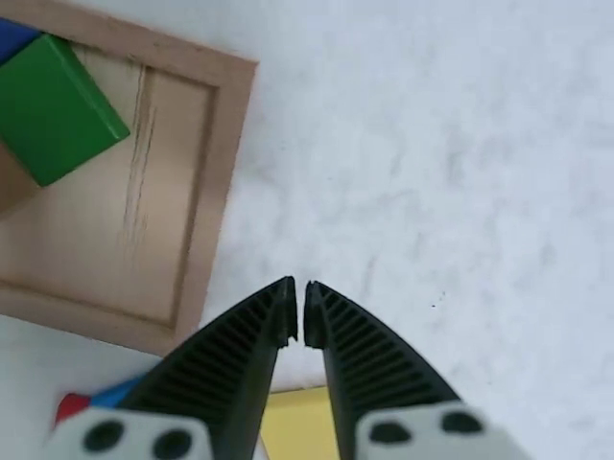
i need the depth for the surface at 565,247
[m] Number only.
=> 0.160
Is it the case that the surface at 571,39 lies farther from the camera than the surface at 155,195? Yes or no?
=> No.
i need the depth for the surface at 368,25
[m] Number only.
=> 0.134
